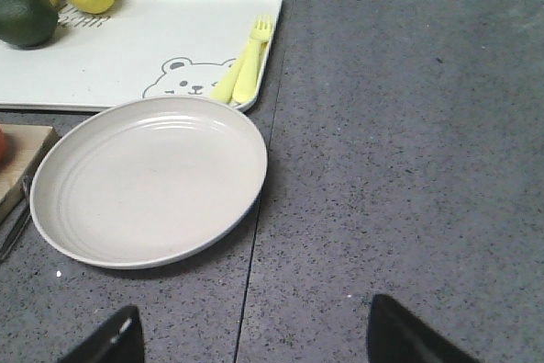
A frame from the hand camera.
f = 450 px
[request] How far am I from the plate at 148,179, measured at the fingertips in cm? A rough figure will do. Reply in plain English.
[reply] About 31 centimeters.
